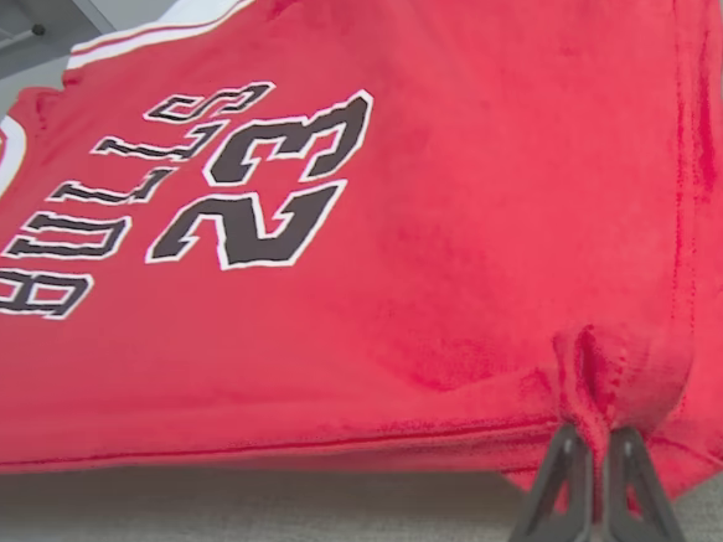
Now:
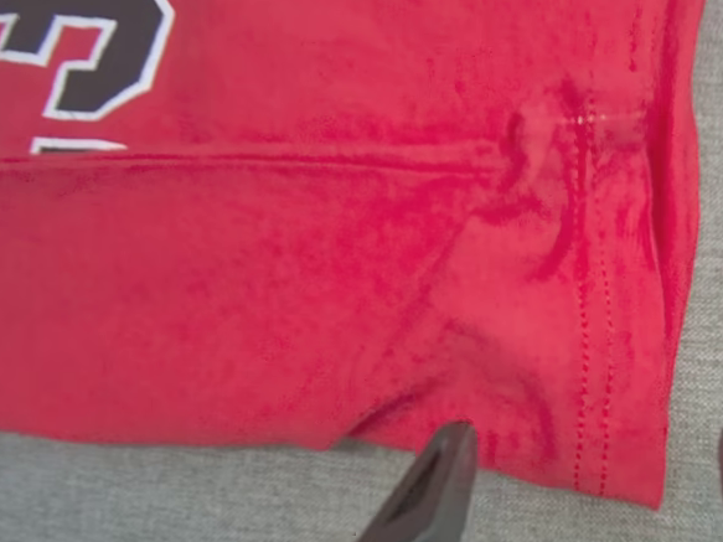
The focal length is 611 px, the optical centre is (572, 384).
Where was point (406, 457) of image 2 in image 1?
hidden
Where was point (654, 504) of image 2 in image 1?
out of view
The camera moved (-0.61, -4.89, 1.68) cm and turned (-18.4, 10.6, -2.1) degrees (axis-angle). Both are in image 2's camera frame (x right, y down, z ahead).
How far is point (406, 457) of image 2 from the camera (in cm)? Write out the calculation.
Match in image 1: hidden, so can't triangulate
Estimated depth ~ 14.0 cm
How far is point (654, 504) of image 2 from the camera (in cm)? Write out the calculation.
Match in image 1: out of view, so can't triangulate
Estimated depth ~ 12.8 cm
